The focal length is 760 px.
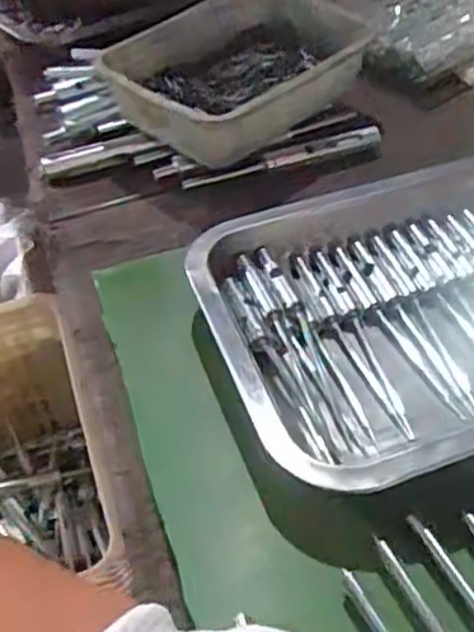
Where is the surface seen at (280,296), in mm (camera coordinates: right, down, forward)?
(23, -10, 407)

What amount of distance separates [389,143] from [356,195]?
0.375 ft

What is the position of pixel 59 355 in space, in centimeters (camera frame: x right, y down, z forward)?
(-21.0, 4.6, 92.0)

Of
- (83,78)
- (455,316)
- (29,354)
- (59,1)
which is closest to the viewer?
(455,316)

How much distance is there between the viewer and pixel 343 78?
0.53 m

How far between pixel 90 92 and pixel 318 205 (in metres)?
0.24

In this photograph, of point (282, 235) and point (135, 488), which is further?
point (282, 235)

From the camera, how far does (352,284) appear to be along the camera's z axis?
0.42m

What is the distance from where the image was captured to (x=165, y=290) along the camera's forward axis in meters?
0.46

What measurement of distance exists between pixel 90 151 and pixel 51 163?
0.098 ft

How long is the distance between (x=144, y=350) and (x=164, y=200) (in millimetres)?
106

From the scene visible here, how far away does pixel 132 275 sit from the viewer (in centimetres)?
45.8

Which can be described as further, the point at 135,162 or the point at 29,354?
the point at 29,354

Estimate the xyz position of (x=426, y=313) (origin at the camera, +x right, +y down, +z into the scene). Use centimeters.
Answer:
(10.6, -0.2, 41.9)

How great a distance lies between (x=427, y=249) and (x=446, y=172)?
0.193ft

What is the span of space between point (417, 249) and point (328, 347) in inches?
3.41

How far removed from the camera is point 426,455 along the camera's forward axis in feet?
1.03

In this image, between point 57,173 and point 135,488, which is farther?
point 57,173

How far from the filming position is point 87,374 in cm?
41.7

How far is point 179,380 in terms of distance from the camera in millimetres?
483

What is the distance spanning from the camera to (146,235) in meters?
0.49

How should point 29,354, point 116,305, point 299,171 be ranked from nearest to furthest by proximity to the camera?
point 116,305
point 299,171
point 29,354

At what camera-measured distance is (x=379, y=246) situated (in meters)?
0.44
